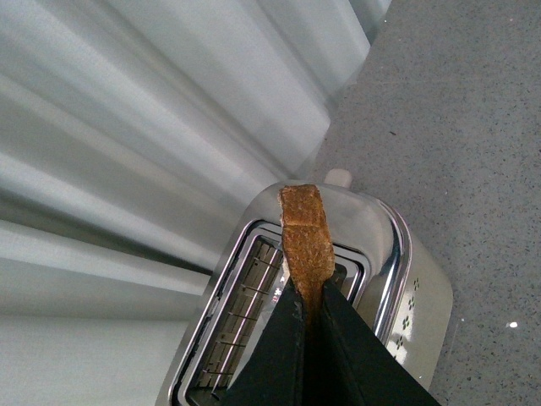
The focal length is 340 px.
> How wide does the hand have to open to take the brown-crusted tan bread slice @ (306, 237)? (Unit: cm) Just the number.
1.4
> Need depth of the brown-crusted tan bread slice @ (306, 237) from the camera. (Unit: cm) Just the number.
9.7
